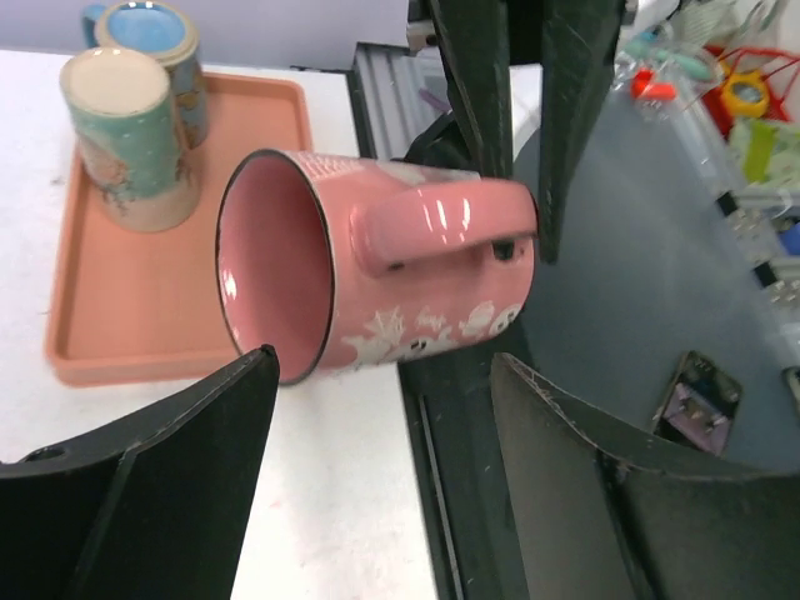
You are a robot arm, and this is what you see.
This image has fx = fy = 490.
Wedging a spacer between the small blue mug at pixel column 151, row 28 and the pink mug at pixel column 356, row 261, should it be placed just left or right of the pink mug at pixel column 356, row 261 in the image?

Left.

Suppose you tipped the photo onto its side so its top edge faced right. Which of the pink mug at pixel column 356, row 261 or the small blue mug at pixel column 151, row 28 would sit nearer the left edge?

The pink mug.

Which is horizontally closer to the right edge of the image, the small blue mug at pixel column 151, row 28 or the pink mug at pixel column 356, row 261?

The pink mug.

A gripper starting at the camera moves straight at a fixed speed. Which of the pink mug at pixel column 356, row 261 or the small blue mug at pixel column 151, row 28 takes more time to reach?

The small blue mug.

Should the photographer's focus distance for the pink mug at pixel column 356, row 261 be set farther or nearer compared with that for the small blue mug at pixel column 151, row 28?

Nearer.

